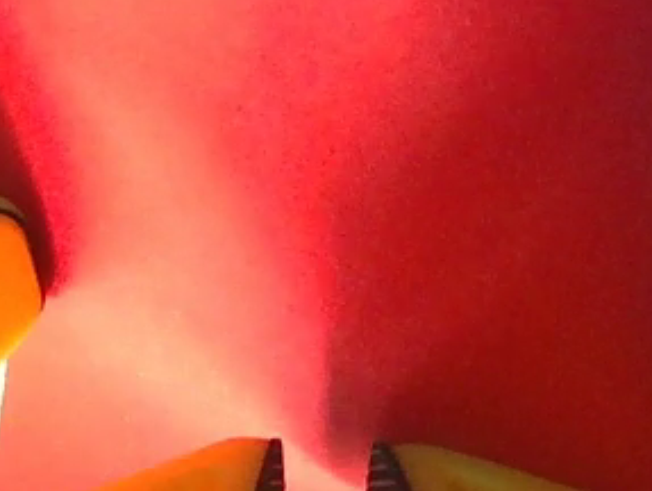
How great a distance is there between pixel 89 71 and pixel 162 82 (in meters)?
0.011

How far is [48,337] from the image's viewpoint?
12.5 cm

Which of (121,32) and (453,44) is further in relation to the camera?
(121,32)

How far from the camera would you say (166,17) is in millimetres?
88

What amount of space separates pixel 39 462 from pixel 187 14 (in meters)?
0.084

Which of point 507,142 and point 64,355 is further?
point 64,355

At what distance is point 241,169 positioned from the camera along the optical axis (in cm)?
9.1

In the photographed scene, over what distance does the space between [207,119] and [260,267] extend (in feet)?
0.054

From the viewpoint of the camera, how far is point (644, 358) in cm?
7.3

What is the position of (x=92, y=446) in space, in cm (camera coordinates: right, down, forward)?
(-3.3, 2.8, 13.0)

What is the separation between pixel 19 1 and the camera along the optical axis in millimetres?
101

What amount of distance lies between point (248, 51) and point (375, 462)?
0.042 metres

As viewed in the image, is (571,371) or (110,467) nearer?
(571,371)

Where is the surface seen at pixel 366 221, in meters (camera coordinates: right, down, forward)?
(0.004, -0.002, 0.084)

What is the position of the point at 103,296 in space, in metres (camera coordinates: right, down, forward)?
(-0.028, 0.006, 0.114)

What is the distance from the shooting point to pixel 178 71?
0.091 metres

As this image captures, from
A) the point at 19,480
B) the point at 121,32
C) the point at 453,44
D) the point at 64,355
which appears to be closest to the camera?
the point at 453,44

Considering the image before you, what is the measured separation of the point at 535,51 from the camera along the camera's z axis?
0.222ft

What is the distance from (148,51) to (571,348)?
0.051m

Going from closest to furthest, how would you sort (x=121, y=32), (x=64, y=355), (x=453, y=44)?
(x=453, y=44) → (x=121, y=32) → (x=64, y=355)

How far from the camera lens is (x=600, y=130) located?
6.7cm

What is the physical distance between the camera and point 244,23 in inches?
3.27

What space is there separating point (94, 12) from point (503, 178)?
49 millimetres
